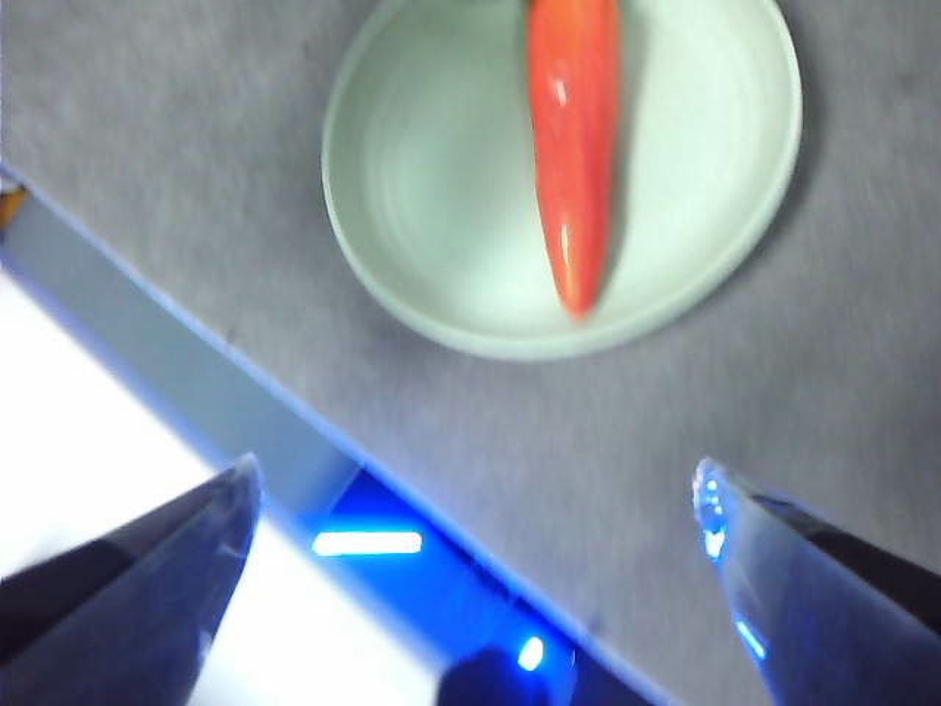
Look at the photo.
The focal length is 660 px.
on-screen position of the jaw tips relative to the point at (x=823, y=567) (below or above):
Above
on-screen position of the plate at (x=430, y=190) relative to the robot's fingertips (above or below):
Above
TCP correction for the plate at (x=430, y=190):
Left 24 mm and up 30 mm
